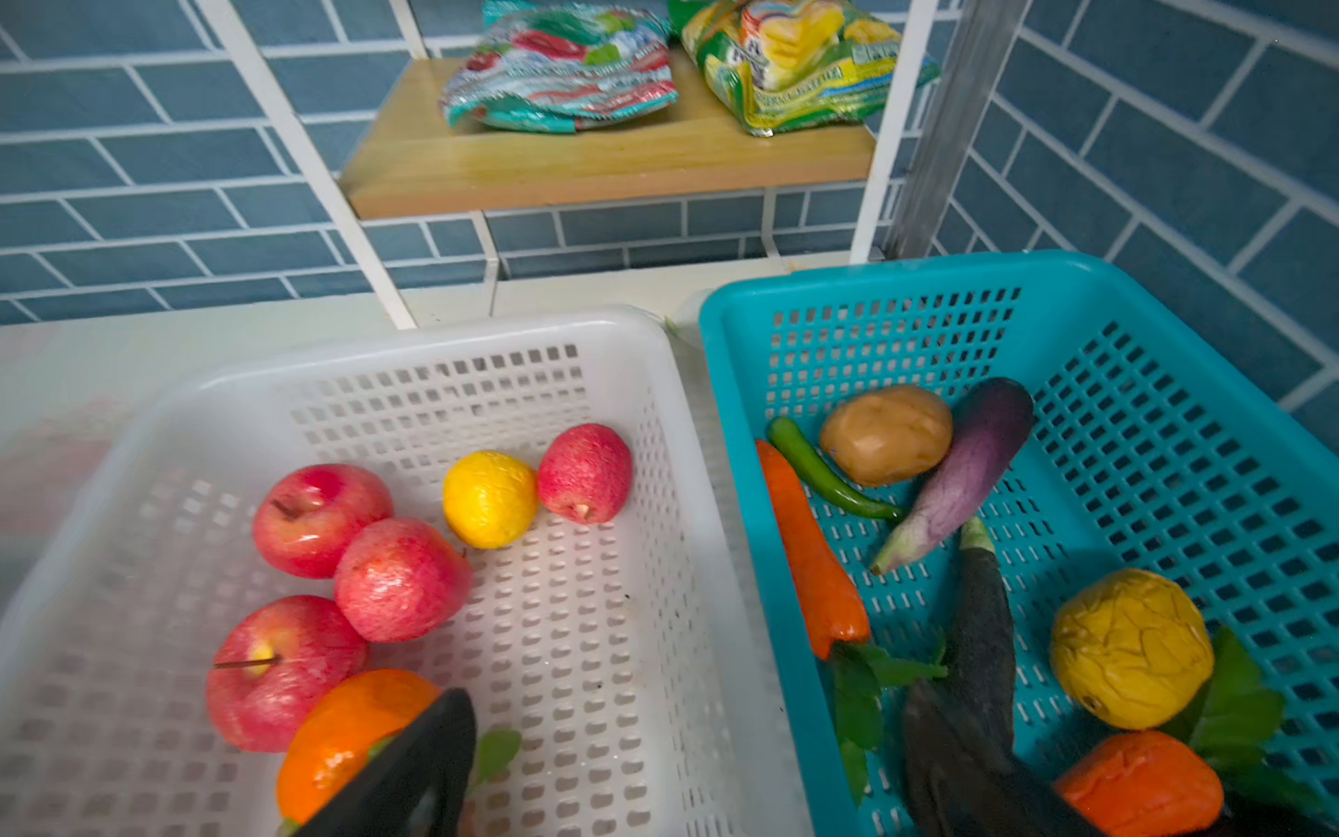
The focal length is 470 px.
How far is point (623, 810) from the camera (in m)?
0.220
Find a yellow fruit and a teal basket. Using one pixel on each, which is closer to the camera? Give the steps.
Yellow fruit: at (489, 499), depth ≈ 26.2 cm
Teal basket: at (942, 273), depth ≈ 29.7 cm
Depths: 26.2 < 29.7
Closer: yellow fruit
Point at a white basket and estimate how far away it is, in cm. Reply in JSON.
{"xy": [434, 340], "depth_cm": 26.2}
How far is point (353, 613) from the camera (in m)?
0.226
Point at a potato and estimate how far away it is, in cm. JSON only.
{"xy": [888, 433], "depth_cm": 29.3}
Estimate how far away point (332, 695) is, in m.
0.204
